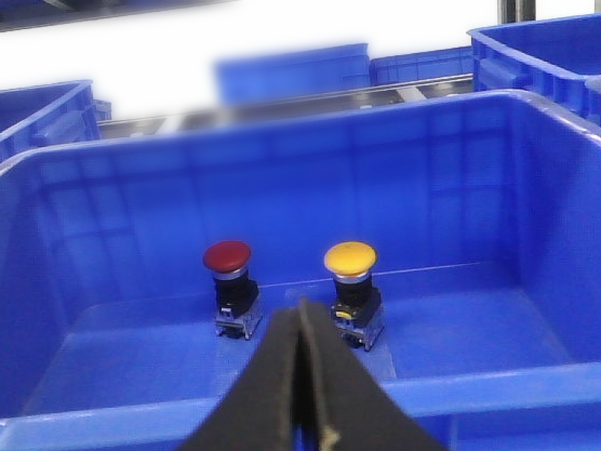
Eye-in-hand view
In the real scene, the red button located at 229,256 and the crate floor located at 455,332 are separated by 19.0 centimeters, point to point.
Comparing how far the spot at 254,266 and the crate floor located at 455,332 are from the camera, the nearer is the crate floor located at 455,332.
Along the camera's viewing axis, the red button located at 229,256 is 42.5 centimeters out.
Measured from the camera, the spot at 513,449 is 17.7 centimeters away.
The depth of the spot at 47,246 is 46.2 centimeters.
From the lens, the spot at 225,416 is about 7.5 centimeters away.
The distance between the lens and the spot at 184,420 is 17.3 centimeters.
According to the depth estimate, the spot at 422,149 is 45.3 centimeters from the camera.
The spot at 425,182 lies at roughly 46.6 centimeters from the camera.
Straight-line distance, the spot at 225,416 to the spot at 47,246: 44.0 centimeters.
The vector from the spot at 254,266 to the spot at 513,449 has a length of 34.6 centimeters.
